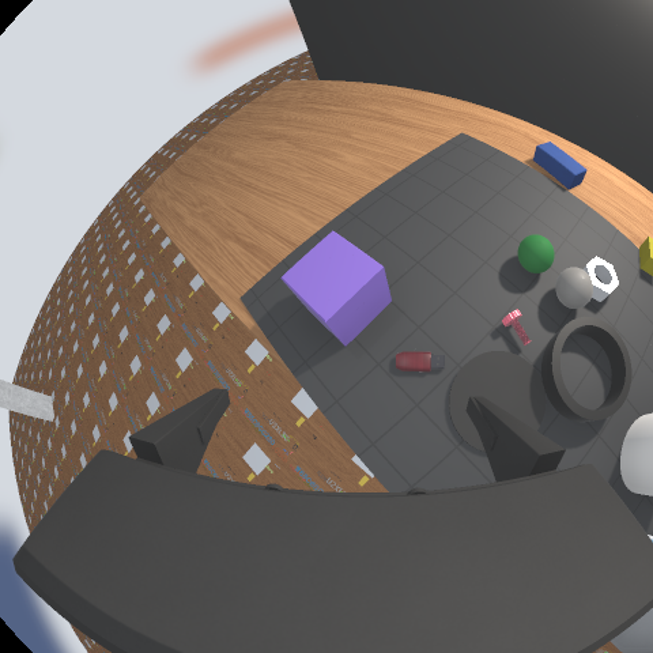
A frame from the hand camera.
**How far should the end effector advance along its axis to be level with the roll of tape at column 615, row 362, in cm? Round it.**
About 7 cm

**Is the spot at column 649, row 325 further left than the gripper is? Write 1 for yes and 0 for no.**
0

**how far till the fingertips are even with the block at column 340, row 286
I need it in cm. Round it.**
About 12 cm

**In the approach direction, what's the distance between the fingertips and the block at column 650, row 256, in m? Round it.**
About 0.11 m

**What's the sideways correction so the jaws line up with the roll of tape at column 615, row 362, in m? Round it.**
0.25 m right

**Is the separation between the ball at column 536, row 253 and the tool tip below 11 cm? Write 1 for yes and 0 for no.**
0

